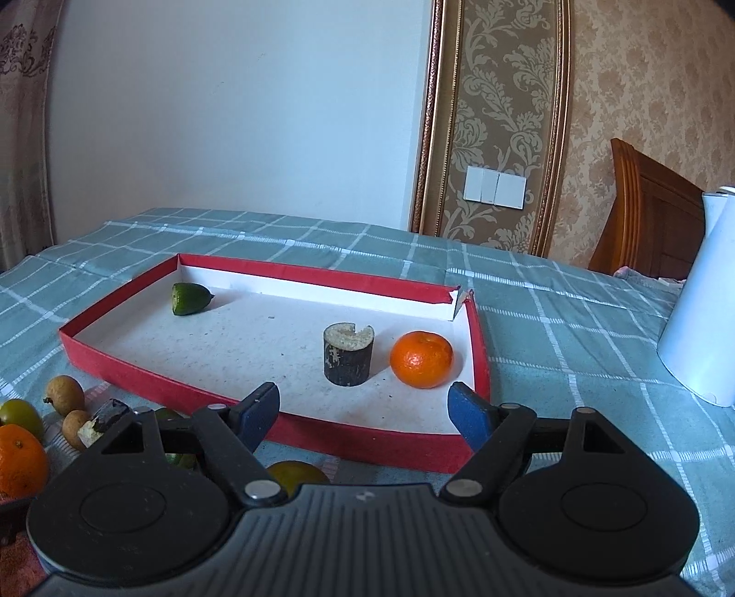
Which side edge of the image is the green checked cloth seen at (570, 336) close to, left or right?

right

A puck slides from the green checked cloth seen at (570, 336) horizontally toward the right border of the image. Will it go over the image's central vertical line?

no

